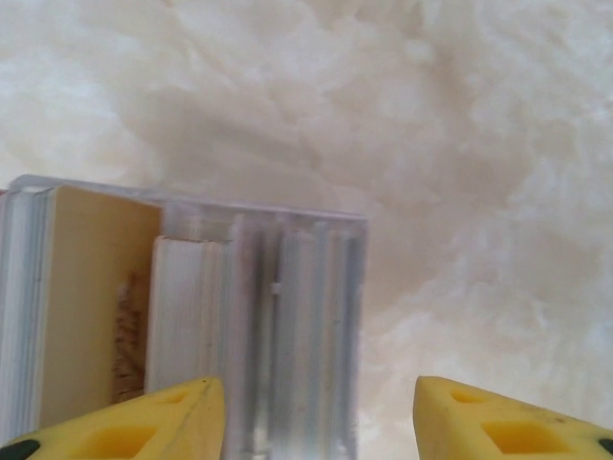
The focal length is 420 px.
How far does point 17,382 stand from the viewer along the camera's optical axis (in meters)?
0.078

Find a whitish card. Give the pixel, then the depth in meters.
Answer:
(185, 300), 0.100 meters

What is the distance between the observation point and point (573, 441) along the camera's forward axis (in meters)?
0.061

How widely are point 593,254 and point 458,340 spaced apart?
115 mm

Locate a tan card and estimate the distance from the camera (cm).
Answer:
[91,288], 9.0 cm

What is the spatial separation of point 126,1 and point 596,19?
0.907ft

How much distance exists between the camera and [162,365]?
97 mm

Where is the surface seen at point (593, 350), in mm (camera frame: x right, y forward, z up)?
(177, 246, -74)

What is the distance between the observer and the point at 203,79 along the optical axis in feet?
0.566

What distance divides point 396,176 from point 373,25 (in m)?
0.074

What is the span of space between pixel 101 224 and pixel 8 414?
0.040 meters

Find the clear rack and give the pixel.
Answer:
(297, 320)

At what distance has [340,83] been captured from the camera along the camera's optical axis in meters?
0.194

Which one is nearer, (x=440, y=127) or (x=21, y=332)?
(x=21, y=332)

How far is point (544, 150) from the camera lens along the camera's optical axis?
239 millimetres

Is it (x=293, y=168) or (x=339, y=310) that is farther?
(x=293, y=168)

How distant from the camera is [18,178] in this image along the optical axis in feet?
0.478

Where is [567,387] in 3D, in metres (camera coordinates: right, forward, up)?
(0.155, 0.237, -0.094)

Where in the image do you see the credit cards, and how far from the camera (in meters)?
(22, 300), 0.080 meters

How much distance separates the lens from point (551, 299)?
235mm

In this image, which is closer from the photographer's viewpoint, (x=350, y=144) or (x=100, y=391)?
(x=100, y=391)
